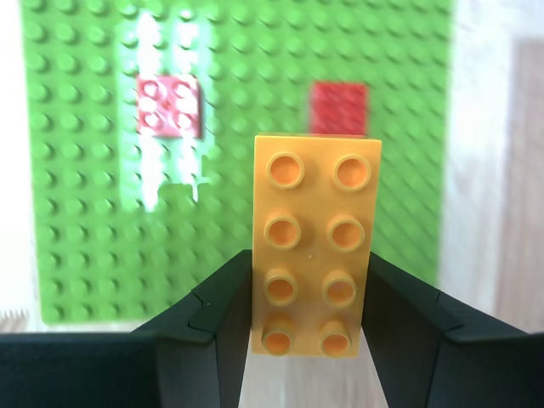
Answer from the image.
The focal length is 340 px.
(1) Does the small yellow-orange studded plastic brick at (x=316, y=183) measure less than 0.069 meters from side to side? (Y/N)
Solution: Y
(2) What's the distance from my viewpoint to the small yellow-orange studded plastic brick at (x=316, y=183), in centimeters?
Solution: About 8.7 centimeters
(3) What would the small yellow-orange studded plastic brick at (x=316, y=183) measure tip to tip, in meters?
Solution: About 0.063 meters
